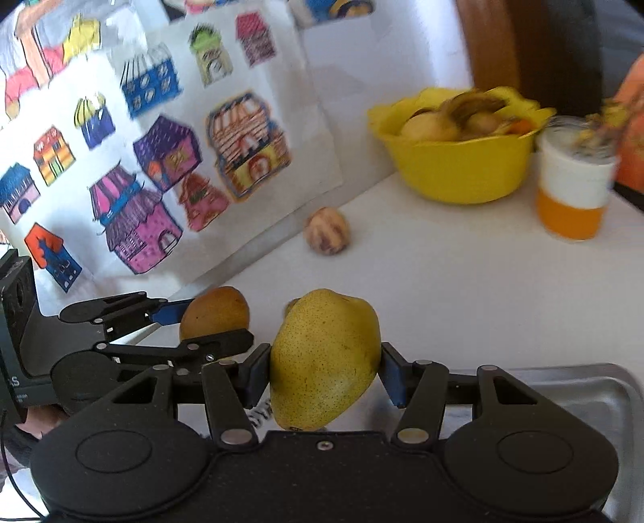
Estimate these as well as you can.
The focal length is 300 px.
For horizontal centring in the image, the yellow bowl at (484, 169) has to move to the left.
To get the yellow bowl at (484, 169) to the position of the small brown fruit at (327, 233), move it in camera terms 14.8cm to the left, 5.8cm down and 5.5cm forward.
